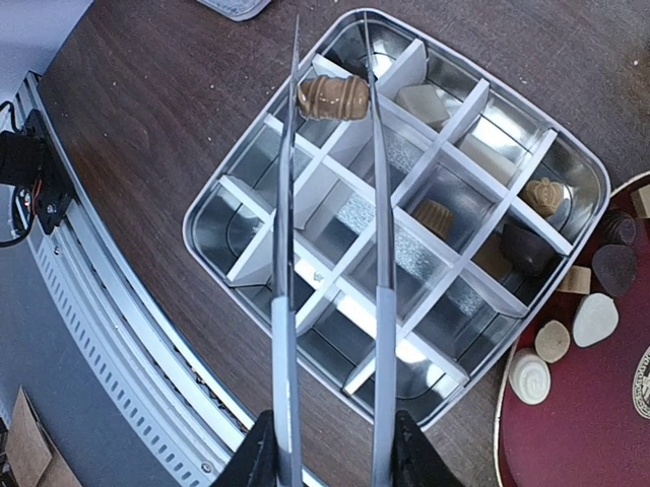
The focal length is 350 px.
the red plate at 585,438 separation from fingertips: 21.7 centimetres
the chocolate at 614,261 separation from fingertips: 19.0 centimetres
